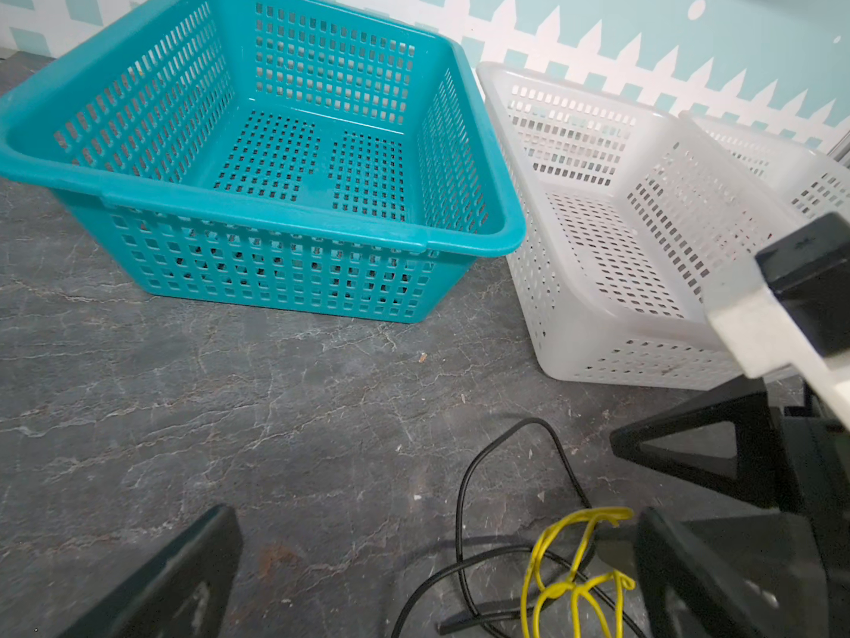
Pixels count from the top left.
Aligning the claw with the teal basket at column 262, row 137 in the gripper frame takes 17.3 cm left and 4.5 cm up.
The remaining forward travel before the fingers are even with the teal basket at column 262, row 137 is 38.1 cm.
